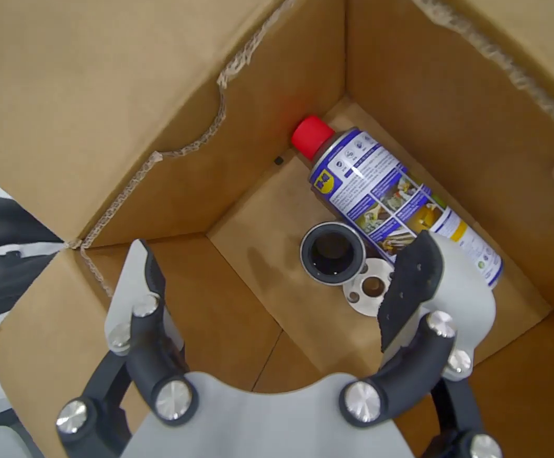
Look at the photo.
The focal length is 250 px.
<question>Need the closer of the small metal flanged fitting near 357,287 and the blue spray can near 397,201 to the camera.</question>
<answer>the blue spray can</answer>
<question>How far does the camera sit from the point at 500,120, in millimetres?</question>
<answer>roughly 116 mm</answer>
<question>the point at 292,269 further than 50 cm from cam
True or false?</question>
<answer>false</answer>
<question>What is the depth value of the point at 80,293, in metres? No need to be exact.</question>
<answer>roughly 0.15 m</answer>
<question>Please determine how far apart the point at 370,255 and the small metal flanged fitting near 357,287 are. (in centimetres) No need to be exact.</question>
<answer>roughly 3 cm</answer>
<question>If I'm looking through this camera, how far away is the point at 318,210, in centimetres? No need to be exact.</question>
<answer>roughly 26 cm</answer>
